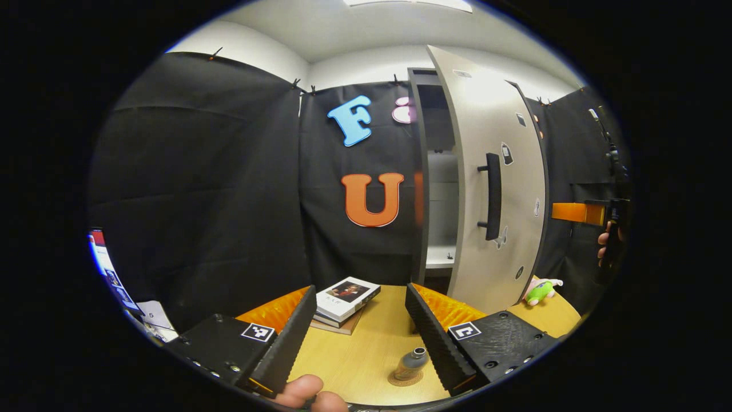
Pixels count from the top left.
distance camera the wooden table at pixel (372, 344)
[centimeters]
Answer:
42.9 centimeters
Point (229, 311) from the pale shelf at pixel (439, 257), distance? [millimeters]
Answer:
837 millimeters
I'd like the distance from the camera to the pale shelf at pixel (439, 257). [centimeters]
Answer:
43.7 centimeters
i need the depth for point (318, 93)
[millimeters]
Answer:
884 millimeters
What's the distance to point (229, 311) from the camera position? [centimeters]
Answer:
48.6 centimeters
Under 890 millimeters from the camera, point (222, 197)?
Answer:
yep
